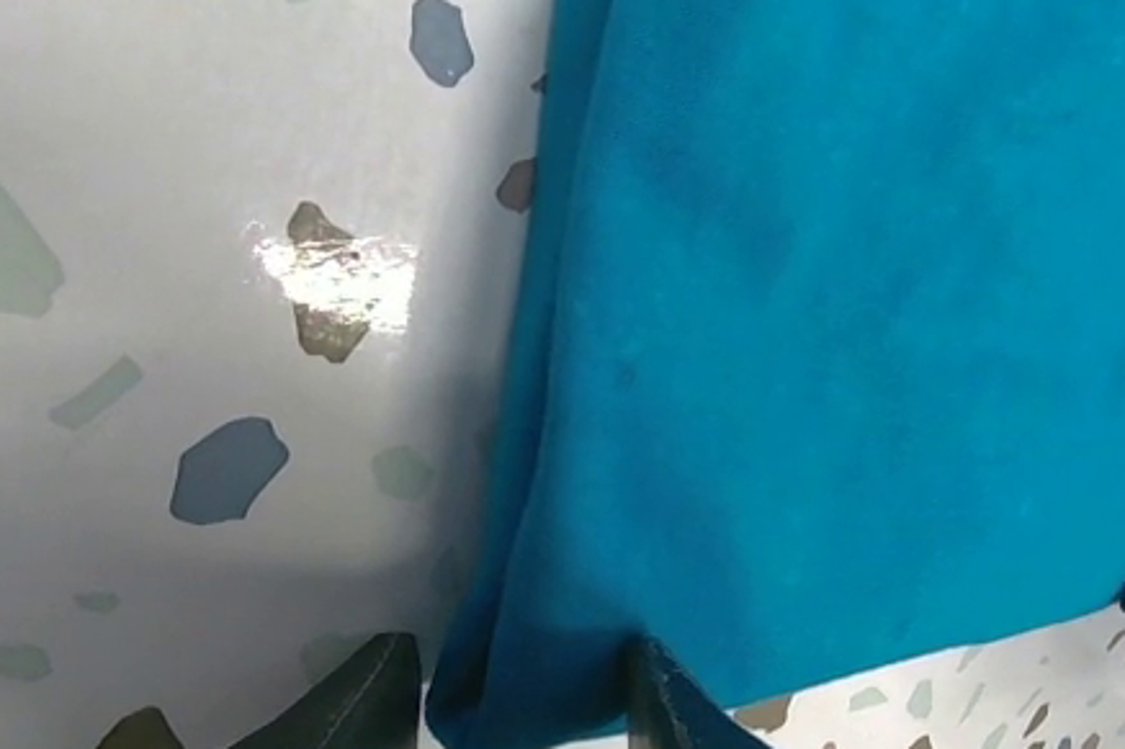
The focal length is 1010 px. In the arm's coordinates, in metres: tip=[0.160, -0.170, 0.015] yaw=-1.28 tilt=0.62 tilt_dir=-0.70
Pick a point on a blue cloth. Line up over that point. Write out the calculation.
Blue cloth: pixel (935, 158)
Where the gripper would land: (517, 652)
Error right in the image ≈ 0.071 m
Error up in the image ≈ 0.064 m
Image right, in the arm's axes = (cos(yaw), sin(yaw)) = (cos(-1.28), sin(-1.28)) = (0.287, -0.958)
Image up, in the arm's axes = (-sin(yaw), cos(yaw)) = (0.958, 0.287)
Move = error right × image right + error up × image up = 0.071 × (0.287, -0.958) + 0.064 × (0.958, 0.287) = (0.082, -0.050) m
Goal = tip + move = (0.160, -0.170) + (0.082, -0.050) = (0.242, -0.220) m
Length of the move = √(0.082² + (-0.050)²) = 0.096 m
Already lined up (within 0.02 m)? 0.096 ≥ 0.02, so no
